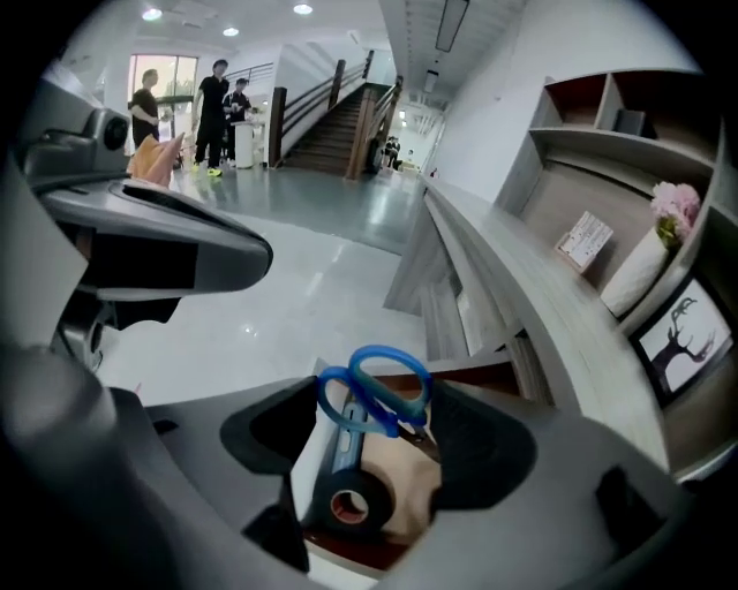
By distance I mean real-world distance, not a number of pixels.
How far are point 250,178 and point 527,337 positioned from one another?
282.1 centimetres

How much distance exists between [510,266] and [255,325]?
960mm

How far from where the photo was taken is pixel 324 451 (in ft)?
0.50

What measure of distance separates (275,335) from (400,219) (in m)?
1.30

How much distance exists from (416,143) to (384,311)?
193.50 inches

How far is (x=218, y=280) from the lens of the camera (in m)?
0.06

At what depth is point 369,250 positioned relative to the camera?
3.175 ft

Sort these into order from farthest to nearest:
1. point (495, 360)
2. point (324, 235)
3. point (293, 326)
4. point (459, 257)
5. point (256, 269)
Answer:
point (324, 235), point (293, 326), point (459, 257), point (495, 360), point (256, 269)

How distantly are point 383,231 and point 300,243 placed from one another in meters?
0.56

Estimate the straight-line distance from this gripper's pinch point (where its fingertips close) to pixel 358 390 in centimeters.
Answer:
1.5

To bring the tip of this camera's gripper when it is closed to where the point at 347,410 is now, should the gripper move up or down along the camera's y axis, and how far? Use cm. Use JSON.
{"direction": "down", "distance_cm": 9.1}

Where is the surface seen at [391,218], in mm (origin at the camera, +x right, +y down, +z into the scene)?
(146, -663, 1413)

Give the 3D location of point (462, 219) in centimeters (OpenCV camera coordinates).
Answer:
(10.1, -8.7, 17.7)

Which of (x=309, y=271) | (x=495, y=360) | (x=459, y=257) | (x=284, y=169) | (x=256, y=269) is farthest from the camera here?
(x=284, y=169)

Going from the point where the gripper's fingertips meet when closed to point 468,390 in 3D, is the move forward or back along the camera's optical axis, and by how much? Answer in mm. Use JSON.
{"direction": "back", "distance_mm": 42}

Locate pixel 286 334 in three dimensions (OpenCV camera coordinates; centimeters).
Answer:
(-42.2, 18.9, 77.3)

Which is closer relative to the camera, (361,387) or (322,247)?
(361,387)

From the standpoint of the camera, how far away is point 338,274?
1.12m

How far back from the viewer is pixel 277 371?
648 mm

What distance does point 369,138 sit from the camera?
2.17 meters

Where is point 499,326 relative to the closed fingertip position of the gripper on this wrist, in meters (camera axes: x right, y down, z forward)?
(0.126, -0.023, 0.037)

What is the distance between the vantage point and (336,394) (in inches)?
7.65

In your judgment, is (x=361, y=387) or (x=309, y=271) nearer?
(x=361, y=387)

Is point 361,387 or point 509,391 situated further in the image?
point 509,391

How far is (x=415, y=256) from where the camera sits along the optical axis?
76.7 cm

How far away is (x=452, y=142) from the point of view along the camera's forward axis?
1.90 meters

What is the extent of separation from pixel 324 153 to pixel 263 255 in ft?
10.58
